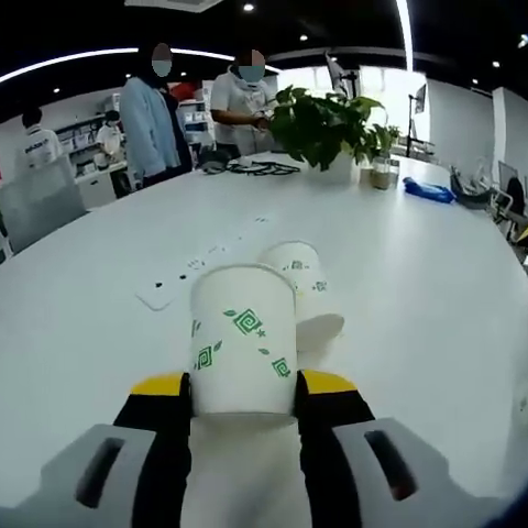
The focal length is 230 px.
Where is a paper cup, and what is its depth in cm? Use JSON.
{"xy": [242, 345], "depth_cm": 9.8}
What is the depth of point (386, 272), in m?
0.269
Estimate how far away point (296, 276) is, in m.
0.190
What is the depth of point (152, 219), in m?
0.510
